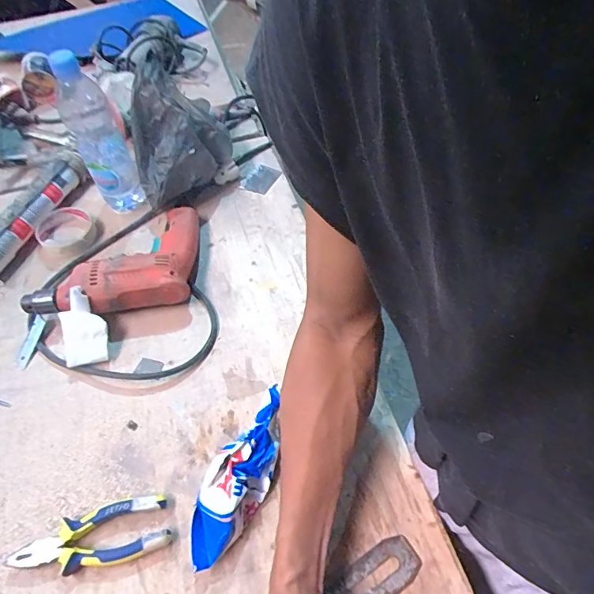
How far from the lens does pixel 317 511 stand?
399mm

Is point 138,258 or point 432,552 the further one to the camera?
point 138,258

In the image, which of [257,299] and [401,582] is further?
[257,299]

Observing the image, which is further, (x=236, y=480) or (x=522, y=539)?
(x=236, y=480)

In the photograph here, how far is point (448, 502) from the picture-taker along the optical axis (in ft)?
1.388

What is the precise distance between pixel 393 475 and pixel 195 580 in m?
0.229

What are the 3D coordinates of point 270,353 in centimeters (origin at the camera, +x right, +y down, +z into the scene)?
(-3.4, 7.3, 57.6)

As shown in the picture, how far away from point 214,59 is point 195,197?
1.342ft

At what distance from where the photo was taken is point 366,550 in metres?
0.451

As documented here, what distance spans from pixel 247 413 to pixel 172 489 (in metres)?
0.114

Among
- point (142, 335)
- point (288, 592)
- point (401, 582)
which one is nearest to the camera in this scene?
point (288, 592)

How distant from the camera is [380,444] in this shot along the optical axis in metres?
0.510

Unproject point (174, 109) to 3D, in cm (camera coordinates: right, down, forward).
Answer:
(-17.6, -26.9, 63.8)

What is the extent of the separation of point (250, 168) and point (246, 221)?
0.117 m

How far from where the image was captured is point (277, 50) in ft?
0.900

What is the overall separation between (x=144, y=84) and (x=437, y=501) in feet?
2.093

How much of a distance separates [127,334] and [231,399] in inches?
6.54

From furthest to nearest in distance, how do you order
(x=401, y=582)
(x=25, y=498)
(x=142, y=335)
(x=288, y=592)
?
1. (x=142, y=335)
2. (x=25, y=498)
3. (x=401, y=582)
4. (x=288, y=592)

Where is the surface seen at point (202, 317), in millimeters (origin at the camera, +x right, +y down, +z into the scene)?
(-129, 29, 608)

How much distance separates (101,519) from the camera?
1.497ft

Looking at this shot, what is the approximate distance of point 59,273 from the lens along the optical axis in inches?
25.06

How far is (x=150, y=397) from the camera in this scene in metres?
0.543

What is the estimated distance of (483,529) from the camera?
1.366ft
